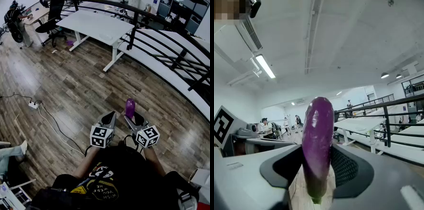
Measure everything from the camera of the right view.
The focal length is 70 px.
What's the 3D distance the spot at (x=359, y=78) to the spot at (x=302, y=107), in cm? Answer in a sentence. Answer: The distance of the spot at (x=359, y=78) from the spot at (x=302, y=107) is about 557.7 cm.
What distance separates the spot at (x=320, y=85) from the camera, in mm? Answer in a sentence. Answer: The z-distance from the camera to the spot at (x=320, y=85) is 3968 mm.
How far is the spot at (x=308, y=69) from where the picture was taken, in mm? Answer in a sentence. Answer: The spot at (x=308, y=69) is at a depth of 3573 mm.
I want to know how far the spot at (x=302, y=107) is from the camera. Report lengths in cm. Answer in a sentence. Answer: The z-distance from the camera to the spot at (x=302, y=107) is 710.5 cm.
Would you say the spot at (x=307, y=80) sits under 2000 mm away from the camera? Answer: No.
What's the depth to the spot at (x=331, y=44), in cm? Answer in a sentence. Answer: The spot at (x=331, y=44) has a depth from the camera of 239.0 cm.
